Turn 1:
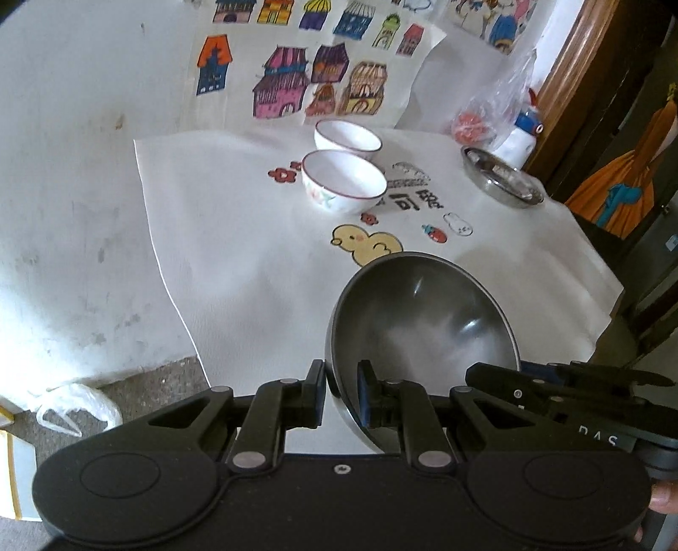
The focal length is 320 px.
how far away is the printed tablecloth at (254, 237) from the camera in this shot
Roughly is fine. Around 10 in.
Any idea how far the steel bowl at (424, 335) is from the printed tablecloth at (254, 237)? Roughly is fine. ~6 in
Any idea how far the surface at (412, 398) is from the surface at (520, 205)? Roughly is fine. It comes to 20 in.
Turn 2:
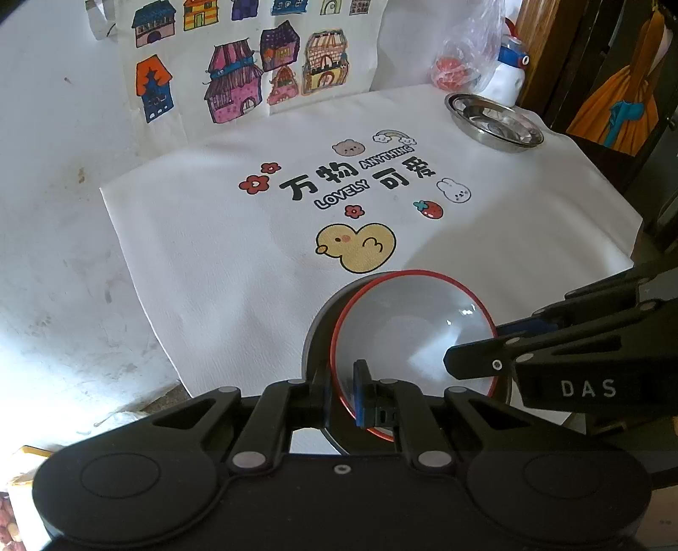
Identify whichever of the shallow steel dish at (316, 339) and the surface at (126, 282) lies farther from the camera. That would be the surface at (126, 282).
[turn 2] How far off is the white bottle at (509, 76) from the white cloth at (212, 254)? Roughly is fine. Roughly 24 in in a straight line.
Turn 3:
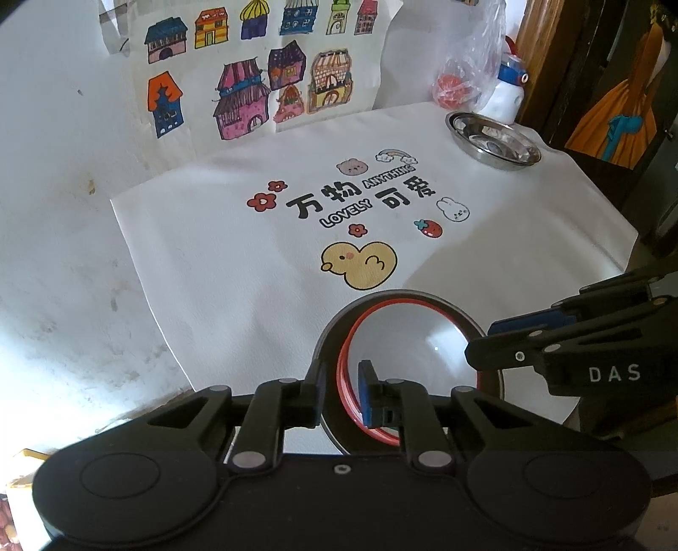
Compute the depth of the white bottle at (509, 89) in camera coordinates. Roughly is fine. It's about 19 in away.
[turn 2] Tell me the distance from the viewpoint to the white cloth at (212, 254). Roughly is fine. Estimated at 10 in.
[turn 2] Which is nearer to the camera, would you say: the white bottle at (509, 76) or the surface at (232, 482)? Going with the surface at (232, 482).
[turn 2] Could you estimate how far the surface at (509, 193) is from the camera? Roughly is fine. Somewhere near 14 in.
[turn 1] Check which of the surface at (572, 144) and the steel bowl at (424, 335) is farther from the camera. The surface at (572, 144) sits farther back.
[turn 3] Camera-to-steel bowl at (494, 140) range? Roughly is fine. Around 18 in.
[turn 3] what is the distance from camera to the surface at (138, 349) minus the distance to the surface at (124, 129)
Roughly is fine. Looks like 11 in.
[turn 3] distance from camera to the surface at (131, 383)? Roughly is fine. Somewhere near 24 in.
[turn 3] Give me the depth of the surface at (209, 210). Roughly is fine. The surface at (209, 210) sits about 12 in away.
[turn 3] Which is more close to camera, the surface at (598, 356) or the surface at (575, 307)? The surface at (598, 356), it seems.
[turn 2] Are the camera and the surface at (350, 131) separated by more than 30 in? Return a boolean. false
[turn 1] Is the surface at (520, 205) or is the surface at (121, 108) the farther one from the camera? The surface at (520, 205).
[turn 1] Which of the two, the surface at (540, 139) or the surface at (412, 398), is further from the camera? That would be the surface at (540, 139).
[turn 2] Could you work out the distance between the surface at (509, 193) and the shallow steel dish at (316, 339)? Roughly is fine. I get 13 in.
